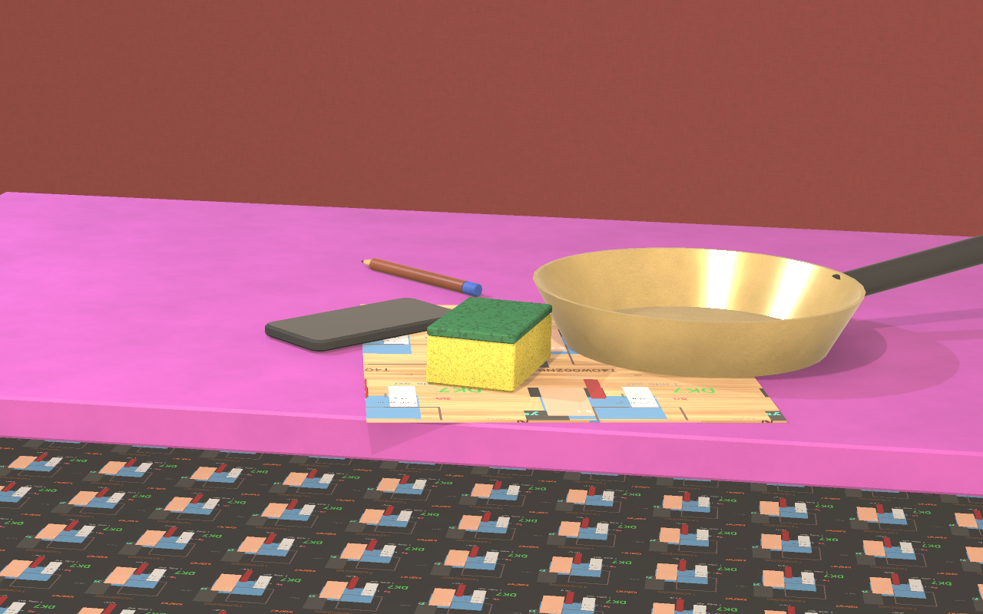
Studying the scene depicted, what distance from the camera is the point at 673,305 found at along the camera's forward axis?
1.539 meters

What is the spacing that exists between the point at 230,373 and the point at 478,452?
7.83 inches

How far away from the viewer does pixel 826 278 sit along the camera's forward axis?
1.488 metres

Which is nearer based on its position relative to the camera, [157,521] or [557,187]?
[157,521]

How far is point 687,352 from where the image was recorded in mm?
1342

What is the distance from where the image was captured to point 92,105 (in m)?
4.696

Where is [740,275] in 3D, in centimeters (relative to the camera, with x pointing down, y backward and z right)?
(-2.5, -153.8, 19.3)

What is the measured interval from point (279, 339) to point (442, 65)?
2943 millimetres

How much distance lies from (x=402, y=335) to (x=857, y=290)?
1.087 feet

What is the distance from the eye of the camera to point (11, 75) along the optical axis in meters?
4.769

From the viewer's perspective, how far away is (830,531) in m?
3.588

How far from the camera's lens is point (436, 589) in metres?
3.274

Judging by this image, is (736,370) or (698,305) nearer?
(736,370)

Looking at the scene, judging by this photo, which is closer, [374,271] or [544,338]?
[544,338]

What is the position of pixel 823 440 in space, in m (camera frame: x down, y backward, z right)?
(0.083, -1.230, 0.206)

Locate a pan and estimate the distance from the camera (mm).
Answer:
[719, 298], 1537 mm

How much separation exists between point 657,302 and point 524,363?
0.239 meters

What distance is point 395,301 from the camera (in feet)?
4.970

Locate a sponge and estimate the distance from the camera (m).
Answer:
(488, 344), 1.304 m
